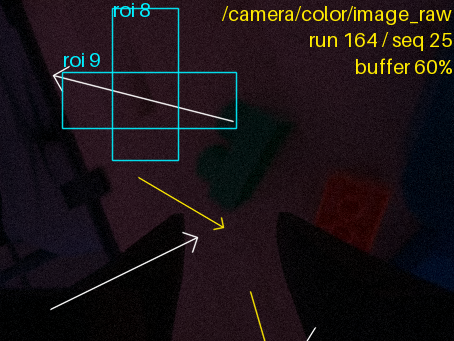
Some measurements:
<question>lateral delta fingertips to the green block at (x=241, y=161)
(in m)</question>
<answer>Right 0.013 metres</answer>
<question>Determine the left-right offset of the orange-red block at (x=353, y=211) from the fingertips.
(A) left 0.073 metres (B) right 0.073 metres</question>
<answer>(B) right 0.073 metres</answer>
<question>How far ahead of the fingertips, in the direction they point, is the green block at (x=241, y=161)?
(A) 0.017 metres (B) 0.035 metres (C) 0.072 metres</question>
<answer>(C) 0.072 metres</answer>
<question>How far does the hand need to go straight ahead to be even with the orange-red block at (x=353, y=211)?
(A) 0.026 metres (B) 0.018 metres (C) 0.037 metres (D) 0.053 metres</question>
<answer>(D) 0.053 metres</answer>
